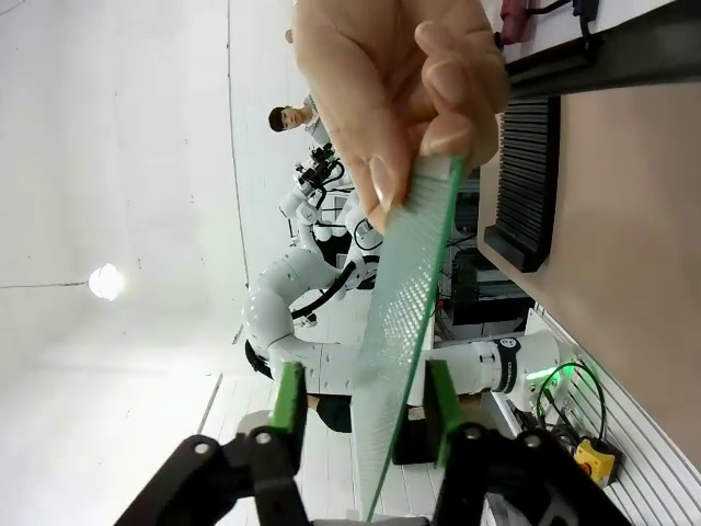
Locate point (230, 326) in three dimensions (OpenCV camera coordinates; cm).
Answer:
(-160.0, 73.0, 500.0)

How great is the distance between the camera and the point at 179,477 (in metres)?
0.088

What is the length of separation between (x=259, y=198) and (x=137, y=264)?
197.0cm

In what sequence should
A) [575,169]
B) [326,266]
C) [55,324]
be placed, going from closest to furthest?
1. [575,169]
2. [326,266]
3. [55,324]

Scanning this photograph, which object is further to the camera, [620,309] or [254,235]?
[254,235]

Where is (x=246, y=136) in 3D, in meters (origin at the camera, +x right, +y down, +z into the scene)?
(-1.291, -1.650, 4.546)

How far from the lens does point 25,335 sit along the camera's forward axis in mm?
4207

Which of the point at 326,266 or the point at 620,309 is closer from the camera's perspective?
the point at 620,309

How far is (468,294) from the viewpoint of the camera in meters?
2.126

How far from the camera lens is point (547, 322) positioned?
0.854 metres

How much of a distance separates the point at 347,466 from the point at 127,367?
9.585 feet

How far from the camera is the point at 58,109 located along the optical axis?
150.38 inches

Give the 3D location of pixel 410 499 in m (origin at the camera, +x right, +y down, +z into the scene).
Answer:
(0.428, 1.679, 2.543)

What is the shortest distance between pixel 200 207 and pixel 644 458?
5.089 metres

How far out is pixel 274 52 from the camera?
4.177 metres

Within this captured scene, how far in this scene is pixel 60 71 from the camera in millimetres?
3628

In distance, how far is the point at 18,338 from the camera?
4.086 m

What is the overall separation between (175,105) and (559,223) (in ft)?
15.820

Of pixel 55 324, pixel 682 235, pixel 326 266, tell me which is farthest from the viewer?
pixel 55 324

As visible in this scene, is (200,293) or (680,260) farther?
(200,293)

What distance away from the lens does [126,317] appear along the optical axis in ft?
16.937

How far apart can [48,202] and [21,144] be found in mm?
956

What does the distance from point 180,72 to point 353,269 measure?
4393mm
